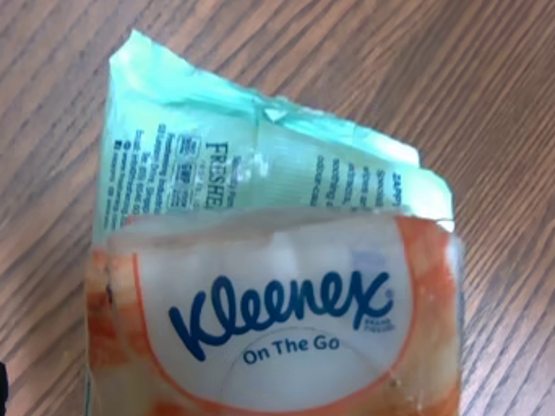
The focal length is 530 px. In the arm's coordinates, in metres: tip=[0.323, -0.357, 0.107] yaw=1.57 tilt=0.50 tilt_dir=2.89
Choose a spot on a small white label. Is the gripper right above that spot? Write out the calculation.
Small white label: at (279, 309)
Spot straight below the gripper: (270, 375)
Error right in the picture: about -0.002 m
Error up in the picture: about 0.016 m
Picture right, in the arm's axes = (cos(yaw), sin(yaw)) = (cos(1.57), sin(1.57)) = (0.001, 1.000)
Picture up, in the arm's axes = (-sin(yaw), cos(yaw)) = (-1.000, 0.001)
Move = error right * picture right + error up * picture up = -0.002 * (0.001, 1.000) + 0.016 * (-1.000, 0.001) = (-0.016, -0.002) m
New position = tip + move = (0.323, -0.357) + (-0.016, -0.002) = (0.307, -0.359) m
Length of the move = sqrt((-0.016)^2 + (-0.002)^2) = 0.016 m
Lined up (within 0.02 m)? 0.016 < 0.02, so yes
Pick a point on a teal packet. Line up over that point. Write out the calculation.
Teal packet: at (211, 147)
Spot straight below the gripper: (270, 375)
Error right in the picture: about -0.011 m
Error up in the picture: about 0.041 m
Picture right, in the arm's axes = (cos(yaw), sin(yaw)) = (cos(1.57), sin(1.57)) = (0.001, 1.000)
Picture up, in the arm's axes = (-sin(yaw), cos(yaw)) = (-1.000, 0.001)
Move = error right * picture right + error up * picture up = -0.011 * (0.001, 1.000) + 0.041 * (-1.000, 0.001) = (-0.041, -0.011) m
New position = tip + move = (0.323, -0.357) + (-0.041, -0.011) = (0.282, -0.368) m
Length of the move = sqrt((-0.041)^2 + (-0.011)^2) = 0.042 m
Lined up already (within 0.02 m)? 0.042 >= 0.02, so no
